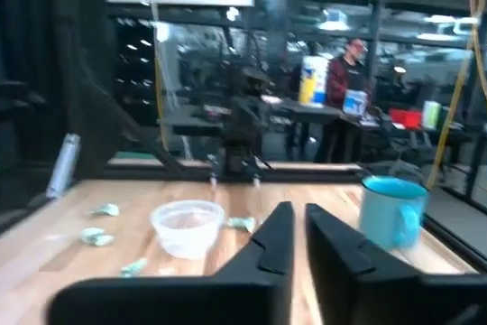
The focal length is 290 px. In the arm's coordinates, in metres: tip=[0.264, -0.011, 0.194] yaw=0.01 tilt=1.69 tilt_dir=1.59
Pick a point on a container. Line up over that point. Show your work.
Container: pixel (186, 220)
Spot straight below the gripper: below the image
Error right in the image ≈ -0.148 m
Error up in the image ≈ 0.356 m
Image right, in the arm's axes = (cos(yaw), sin(yaw)) = (cos(0.01), sin(0.01)) = (1.000, 0.010)
Image up, in the arm's axes = (-sin(yaw), cos(yaw)) = (-0.010, 1.000)
Move = error right × image right + error up × image up = -0.148 × (1.000, 0.010) + 0.356 × (-0.010, 1.000) = (-0.152, 0.355) m
Goal = tip + move = (0.264, -0.011) + (-0.152, 0.355) = (0.112, 0.344) m
Distance to move = √((-0.152)² + 0.355²) = 0.386 m
Already lined up (within 0.02 m)? 0.386 ≥ 0.02, so no
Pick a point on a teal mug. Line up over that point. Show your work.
Teal mug: pixel (394, 198)
Spot straight below the gripper: below the image
Error right in the image ≈ 0.184 m
Error up in the image ≈ 0.328 m
Image right, in the arm's axes = (cos(yaw), sin(yaw)) = (cos(0.01), sin(0.01)) = (1.000, 0.010)
Image up, in the arm's axes = (-sin(yaw), cos(yaw)) = (-0.010, 1.000)
Move = error right × image right + error up × image up = 0.184 × (1.000, 0.010) + 0.328 × (-0.010, 1.000) = (0.181, 0.330) m
Goal = tip + move = (0.264, -0.011) + (0.181, 0.330) = (0.445, 0.319) m
Distance to move = √(0.181² + 0.330²) = 0.376 m
Already lined up (within 0.02 m)? 0.376 ≥ 0.02, so no
